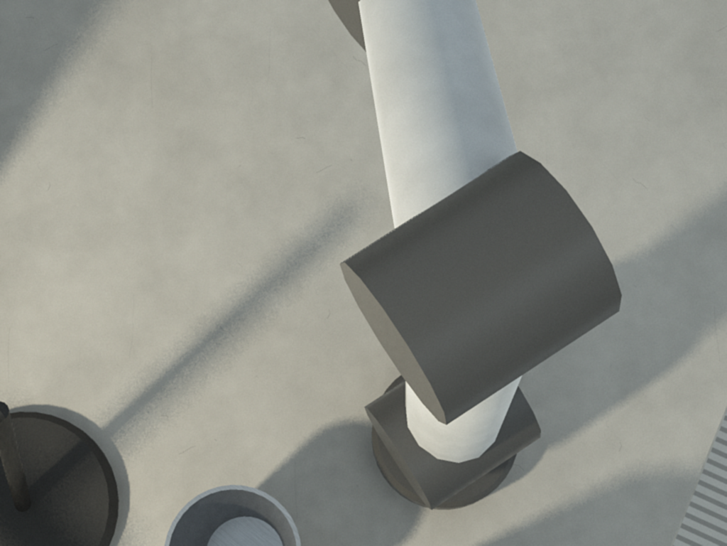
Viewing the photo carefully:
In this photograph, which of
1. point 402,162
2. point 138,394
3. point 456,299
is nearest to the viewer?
point 456,299

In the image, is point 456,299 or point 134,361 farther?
point 134,361

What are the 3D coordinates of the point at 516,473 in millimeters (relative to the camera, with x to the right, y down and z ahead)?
(115, 150, 1018)

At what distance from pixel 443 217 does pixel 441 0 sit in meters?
0.173

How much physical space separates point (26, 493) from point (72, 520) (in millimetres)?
51

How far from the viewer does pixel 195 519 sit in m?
0.941

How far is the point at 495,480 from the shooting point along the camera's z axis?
3.222 ft

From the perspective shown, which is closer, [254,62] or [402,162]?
[402,162]

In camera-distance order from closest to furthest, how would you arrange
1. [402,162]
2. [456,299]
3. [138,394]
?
[456,299] → [402,162] → [138,394]

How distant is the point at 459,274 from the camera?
1.776 ft

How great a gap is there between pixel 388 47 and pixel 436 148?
3.68 inches

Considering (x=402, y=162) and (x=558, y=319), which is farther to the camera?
(x=402, y=162)

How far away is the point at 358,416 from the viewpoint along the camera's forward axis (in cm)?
102.7

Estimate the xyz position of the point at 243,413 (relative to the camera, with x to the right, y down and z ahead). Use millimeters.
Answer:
(-90, 106, 1027)

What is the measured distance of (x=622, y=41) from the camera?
1.093 metres

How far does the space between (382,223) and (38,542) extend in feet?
1.151

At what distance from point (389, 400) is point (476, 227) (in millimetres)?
368

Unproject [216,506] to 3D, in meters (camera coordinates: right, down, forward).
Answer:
(-0.103, 0.163, 0.951)

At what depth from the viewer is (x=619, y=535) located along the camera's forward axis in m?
1.008

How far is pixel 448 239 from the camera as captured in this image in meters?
0.549

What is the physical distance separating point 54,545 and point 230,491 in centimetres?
16.0

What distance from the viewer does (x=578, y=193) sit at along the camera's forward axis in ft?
3.496

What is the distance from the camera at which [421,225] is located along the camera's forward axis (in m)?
0.561
